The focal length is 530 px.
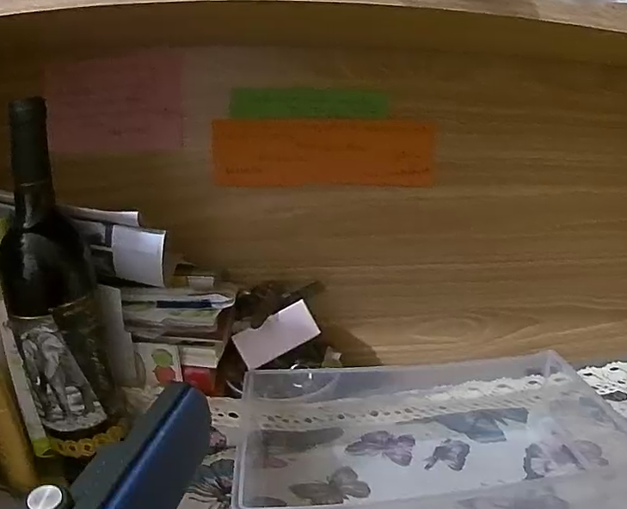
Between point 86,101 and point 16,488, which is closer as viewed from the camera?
point 16,488

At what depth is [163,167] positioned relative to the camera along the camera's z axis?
482 mm

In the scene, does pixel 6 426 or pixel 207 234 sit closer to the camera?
pixel 6 426

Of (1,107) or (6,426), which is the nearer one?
(6,426)

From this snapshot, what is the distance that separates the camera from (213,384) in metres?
0.424

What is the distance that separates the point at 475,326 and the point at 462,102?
0.233 metres

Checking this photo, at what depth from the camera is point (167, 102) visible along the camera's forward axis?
0.465m

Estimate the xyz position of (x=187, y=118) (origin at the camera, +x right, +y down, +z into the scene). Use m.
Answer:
(-0.120, -0.123, 0.470)

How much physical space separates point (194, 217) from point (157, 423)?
0.414m

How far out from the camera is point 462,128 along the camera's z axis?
0.479 meters

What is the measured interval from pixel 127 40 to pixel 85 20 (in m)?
0.123

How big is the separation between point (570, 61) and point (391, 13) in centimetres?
28.7

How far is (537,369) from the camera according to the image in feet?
1.366

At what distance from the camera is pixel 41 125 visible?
0.998 feet

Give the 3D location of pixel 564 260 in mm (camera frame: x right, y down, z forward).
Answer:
(267, 7, 520)

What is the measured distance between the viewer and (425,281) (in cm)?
52.2

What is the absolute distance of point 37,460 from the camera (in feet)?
1.257

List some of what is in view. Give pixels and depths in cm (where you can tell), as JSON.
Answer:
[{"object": "dark wine bottle", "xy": [48, 284], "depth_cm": 31.3}, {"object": "empty clear plastic bin", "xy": [431, 456]}, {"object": "cluttered shelf", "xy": [345, 0], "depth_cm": 24.9}]
